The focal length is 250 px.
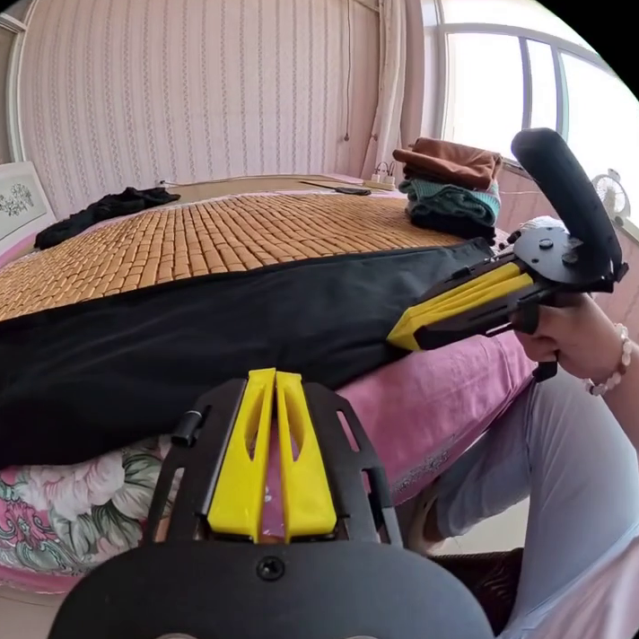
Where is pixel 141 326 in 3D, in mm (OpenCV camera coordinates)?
(-189, 0, 230)

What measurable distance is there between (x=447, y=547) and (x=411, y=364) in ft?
2.29

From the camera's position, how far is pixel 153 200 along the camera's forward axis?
0.96 m

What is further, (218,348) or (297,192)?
(297,192)

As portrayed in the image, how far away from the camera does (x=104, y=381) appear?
15.6 cm

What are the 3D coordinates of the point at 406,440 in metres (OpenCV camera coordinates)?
(0.081, 0.104, 0.205)

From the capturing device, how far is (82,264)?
422 millimetres

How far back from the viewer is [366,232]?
0.62 m

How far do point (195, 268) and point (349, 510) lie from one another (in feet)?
1.31

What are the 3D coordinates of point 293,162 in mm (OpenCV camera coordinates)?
(-194, -1475, 2174)

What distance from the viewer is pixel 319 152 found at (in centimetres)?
222.2

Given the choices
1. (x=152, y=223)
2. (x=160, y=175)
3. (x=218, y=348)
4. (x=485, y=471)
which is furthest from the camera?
(x=160, y=175)

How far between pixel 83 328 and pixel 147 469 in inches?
8.17

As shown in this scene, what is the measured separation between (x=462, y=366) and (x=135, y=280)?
0.47 metres

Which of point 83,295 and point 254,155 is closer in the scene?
point 83,295

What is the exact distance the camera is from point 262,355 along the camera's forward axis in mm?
217

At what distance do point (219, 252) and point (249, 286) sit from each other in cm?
19.1

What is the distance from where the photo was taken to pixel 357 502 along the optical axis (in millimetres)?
59

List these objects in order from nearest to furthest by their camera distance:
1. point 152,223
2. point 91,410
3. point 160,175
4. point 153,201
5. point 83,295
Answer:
point 91,410
point 83,295
point 152,223
point 153,201
point 160,175

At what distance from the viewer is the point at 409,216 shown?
81.2 cm

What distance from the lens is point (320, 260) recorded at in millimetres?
381

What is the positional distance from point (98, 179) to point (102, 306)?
7.053 feet

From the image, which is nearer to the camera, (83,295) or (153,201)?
(83,295)
